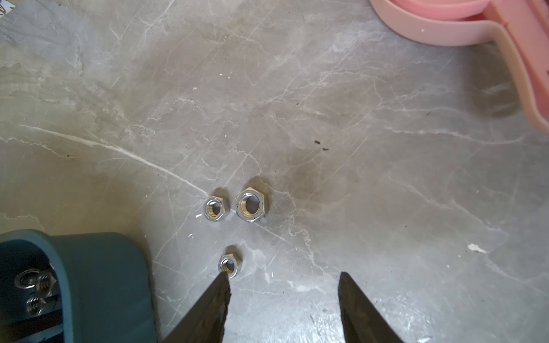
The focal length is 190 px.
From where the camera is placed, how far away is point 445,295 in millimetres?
131

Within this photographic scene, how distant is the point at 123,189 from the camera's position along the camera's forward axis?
19.6 centimetres

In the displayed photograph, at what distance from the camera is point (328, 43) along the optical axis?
170 millimetres

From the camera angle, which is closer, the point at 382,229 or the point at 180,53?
the point at 382,229

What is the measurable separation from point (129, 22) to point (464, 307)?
0.397m

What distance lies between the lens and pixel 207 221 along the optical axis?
173 mm

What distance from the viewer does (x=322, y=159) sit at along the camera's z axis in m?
0.159

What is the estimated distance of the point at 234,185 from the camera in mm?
171

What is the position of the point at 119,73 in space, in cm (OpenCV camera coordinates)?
(-17.8, -10.4, 21.6)

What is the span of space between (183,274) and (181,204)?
5.8 centimetres

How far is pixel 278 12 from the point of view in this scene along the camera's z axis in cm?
18.5

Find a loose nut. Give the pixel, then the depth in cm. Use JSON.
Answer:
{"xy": [230, 264], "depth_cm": 16.2}

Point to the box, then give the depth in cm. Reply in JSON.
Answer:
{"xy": [103, 267], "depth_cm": 14.1}

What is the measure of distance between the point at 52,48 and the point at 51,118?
8.9 cm

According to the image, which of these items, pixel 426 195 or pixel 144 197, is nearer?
pixel 426 195

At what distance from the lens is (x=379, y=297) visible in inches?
5.47

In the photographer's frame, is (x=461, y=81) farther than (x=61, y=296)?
Yes

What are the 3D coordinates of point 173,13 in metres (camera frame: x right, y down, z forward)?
(-0.115, -0.162, 0.212)

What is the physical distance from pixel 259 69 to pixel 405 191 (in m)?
0.157
